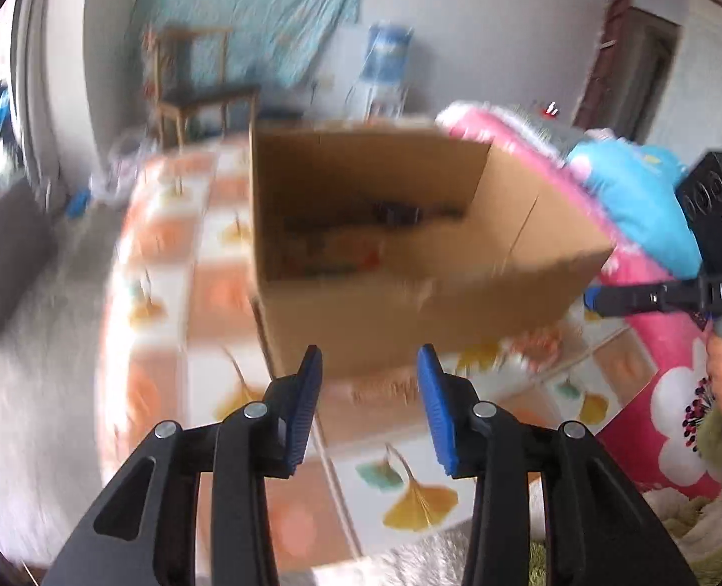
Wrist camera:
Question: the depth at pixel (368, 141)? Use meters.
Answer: 0.32 meters.

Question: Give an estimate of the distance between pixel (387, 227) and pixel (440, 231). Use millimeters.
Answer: 69 millimeters.

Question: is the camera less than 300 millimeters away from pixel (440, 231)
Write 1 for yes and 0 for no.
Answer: 0

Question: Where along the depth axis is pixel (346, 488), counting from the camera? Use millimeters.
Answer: 173 millimeters.

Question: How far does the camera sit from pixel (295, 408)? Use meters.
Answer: 0.08 meters.

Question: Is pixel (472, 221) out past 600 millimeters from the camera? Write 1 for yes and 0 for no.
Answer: 0

